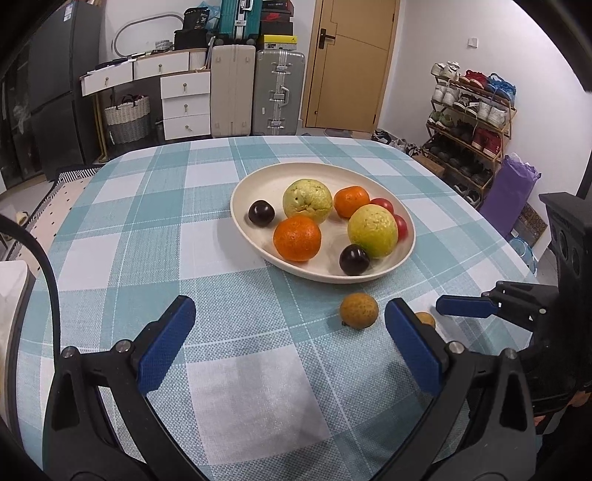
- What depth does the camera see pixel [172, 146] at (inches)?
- Close to 15.5 in.
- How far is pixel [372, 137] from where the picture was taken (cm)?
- It's 215.9 cm away.
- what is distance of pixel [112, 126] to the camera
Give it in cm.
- It's about 112.1 cm away.
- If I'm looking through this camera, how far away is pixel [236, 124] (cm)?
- I'd say 150.2 cm.
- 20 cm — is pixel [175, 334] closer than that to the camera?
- yes
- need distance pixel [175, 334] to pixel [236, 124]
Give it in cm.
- That's roughly 167.3 cm.
